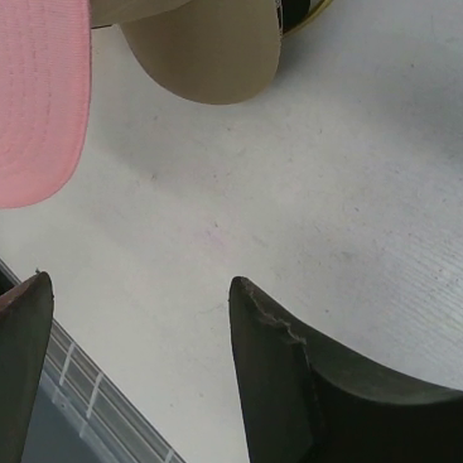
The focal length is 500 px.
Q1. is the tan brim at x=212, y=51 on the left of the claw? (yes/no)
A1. no

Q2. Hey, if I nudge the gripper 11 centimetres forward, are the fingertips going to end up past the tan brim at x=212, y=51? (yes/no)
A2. no

